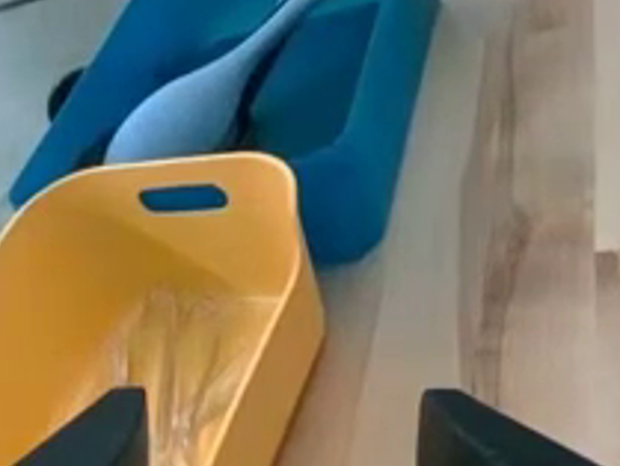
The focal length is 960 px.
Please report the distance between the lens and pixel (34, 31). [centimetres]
approx. 317.4 cm
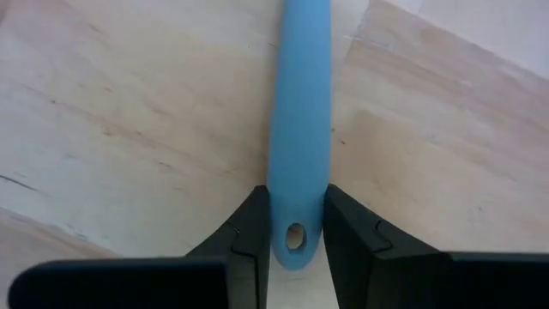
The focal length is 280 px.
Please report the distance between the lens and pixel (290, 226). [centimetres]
approx. 9.8 cm
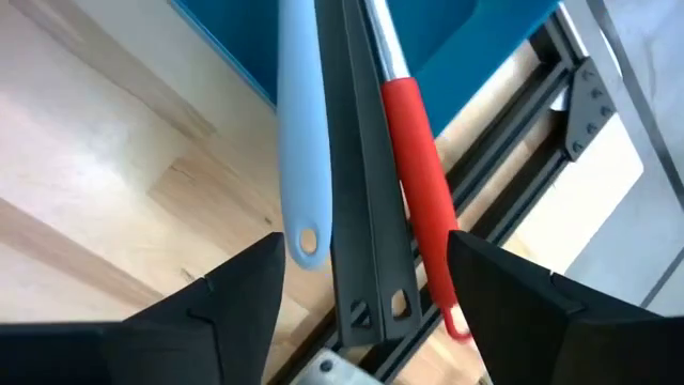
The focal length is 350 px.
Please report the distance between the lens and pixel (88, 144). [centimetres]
approx. 18.8 cm
